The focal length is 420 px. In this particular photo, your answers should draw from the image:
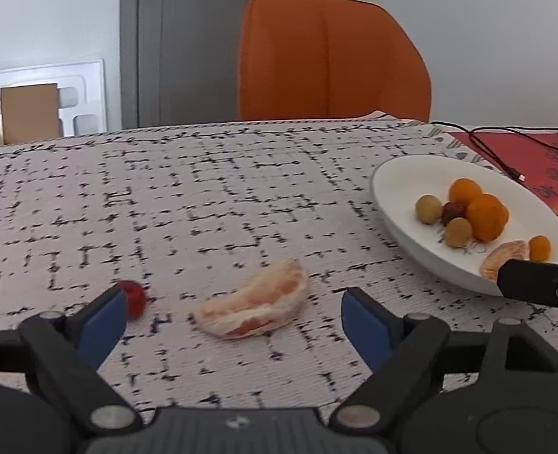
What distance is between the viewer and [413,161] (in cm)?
41.1

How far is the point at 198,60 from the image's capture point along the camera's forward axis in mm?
1589

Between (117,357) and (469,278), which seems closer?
(117,357)

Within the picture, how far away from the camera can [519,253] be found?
31.7 cm

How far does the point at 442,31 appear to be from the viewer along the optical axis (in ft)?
3.694

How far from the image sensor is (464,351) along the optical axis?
91mm

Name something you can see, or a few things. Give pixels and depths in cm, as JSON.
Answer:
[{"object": "table", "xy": [184, 186], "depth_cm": 37.9}]

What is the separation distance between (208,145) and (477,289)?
0.321m

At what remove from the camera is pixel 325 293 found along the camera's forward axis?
0.294 m

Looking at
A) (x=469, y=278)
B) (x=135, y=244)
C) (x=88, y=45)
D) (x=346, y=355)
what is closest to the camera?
(x=346, y=355)

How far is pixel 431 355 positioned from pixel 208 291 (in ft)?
0.696

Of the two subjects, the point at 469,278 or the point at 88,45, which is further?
the point at 88,45

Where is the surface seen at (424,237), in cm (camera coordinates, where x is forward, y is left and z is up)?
(35.7, -12.9, -1.1)

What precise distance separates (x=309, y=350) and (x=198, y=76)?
157.8 centimetres

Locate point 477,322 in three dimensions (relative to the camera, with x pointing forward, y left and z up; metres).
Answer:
(0.283, -0.149, -0.073)

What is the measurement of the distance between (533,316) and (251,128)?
1.260 ft

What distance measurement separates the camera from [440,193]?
0.407 meters

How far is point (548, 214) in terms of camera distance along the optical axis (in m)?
0.360
